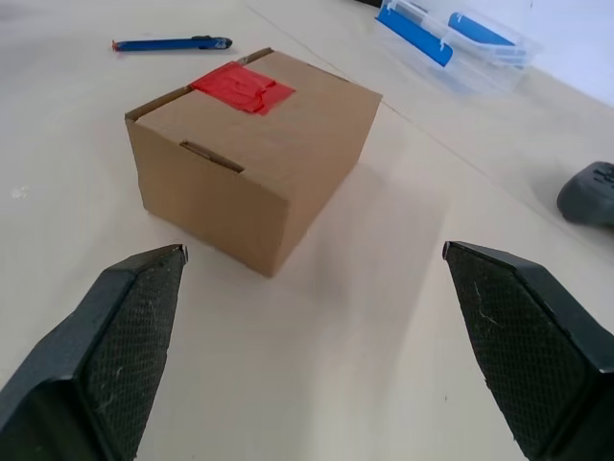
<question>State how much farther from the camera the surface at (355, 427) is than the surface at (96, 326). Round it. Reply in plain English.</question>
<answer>Depth-wise, the surface at (355, 427) exceeds the surface at (96, 326) by 4 in.</answer>
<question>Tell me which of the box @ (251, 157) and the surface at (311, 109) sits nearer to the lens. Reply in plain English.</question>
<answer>Comparing the box @ (251, 157) and the surface at (311, 109), the smaller distance from the camera belongs to the box @ (251, 157).</answer>
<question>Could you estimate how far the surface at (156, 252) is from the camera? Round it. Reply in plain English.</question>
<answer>The estimated depth of the surface at (156, 252) from the camera is 4 in.</answer>
